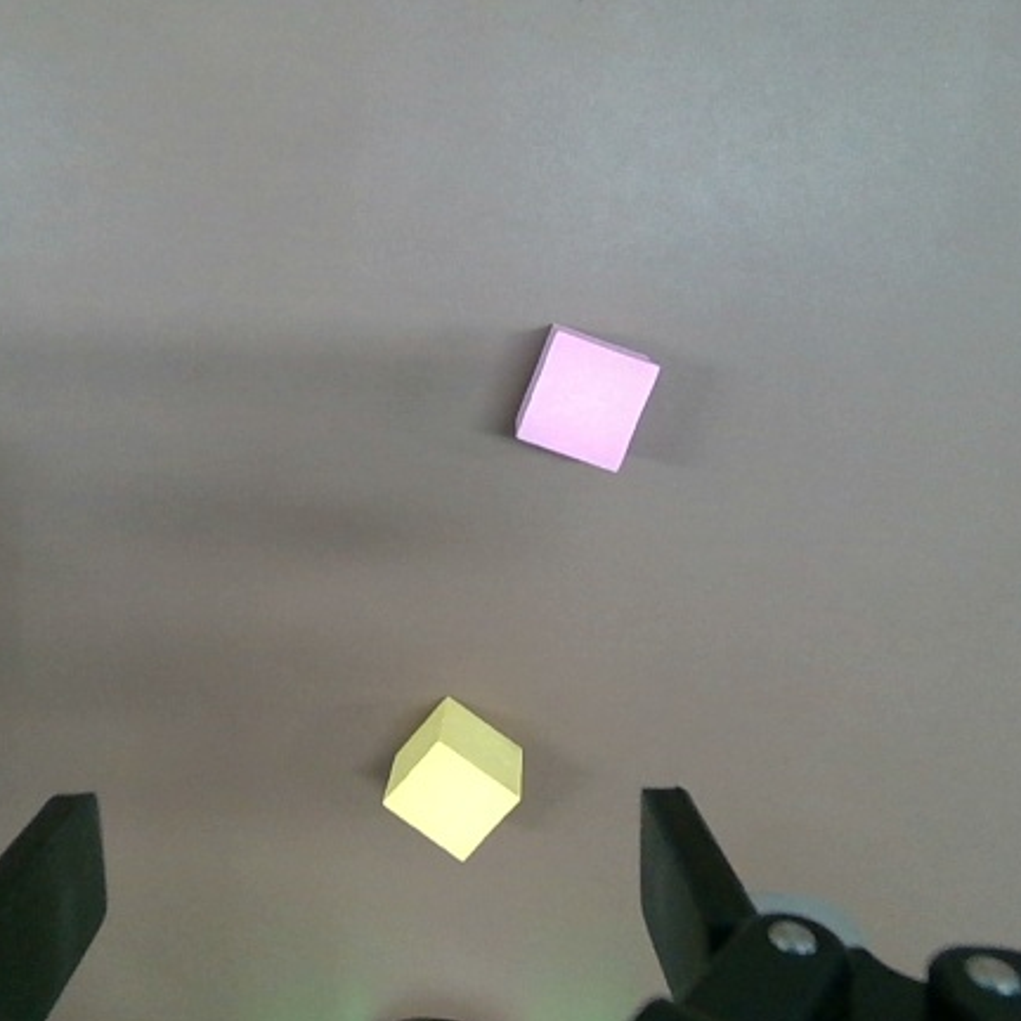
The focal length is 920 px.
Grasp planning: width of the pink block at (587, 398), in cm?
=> About 6.3 cm.
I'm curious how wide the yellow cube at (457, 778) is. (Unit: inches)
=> About 3.2 in.
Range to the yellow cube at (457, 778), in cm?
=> About 55.6 cm.
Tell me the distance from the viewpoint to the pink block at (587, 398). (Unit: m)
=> About 0.491 m.
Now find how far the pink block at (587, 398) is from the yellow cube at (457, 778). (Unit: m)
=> About 0.245 m.
